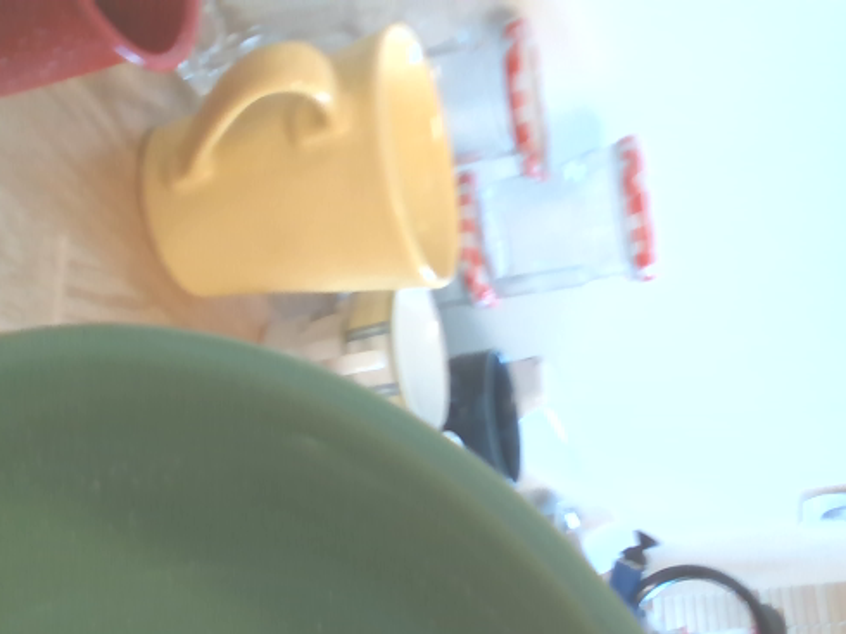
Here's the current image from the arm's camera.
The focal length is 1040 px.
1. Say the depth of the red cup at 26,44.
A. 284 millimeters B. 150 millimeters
A
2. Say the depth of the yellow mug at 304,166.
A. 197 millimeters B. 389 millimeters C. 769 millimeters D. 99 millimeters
B
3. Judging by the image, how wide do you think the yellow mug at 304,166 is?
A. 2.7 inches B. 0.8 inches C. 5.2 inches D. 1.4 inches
C
